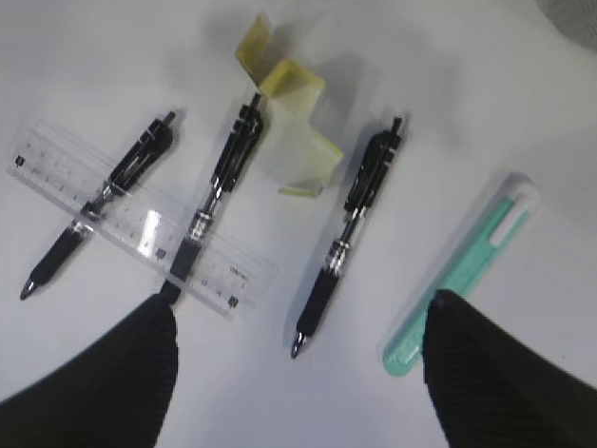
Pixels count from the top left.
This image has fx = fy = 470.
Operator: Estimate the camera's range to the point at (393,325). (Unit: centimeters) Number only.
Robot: 27.2
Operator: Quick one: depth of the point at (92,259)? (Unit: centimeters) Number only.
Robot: 29.0
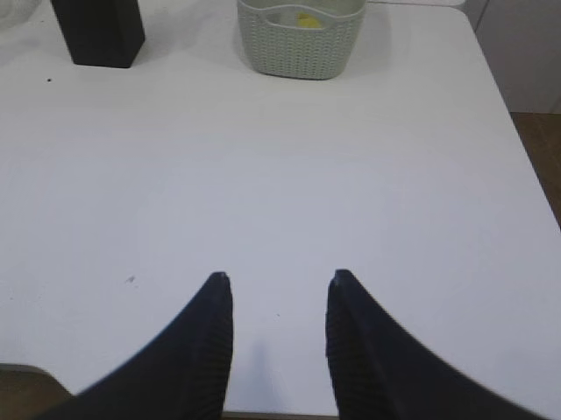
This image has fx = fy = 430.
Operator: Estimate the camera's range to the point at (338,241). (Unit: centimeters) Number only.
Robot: 38.9
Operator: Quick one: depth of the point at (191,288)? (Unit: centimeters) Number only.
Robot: 35.6
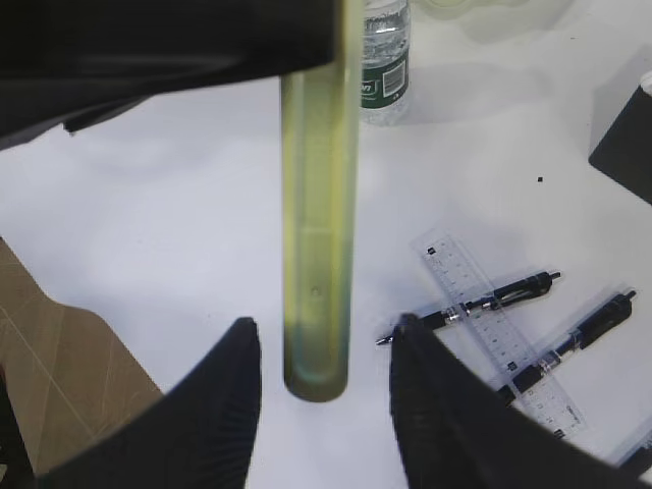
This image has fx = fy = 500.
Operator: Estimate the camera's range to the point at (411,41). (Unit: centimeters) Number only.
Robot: 48.6
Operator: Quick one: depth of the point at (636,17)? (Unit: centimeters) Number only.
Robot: 45.5
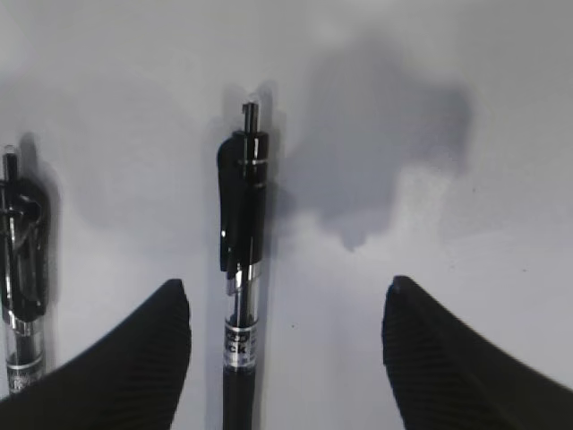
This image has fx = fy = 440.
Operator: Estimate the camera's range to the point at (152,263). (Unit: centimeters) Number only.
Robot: 15.8
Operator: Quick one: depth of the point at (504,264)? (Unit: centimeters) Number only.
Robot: 15.2
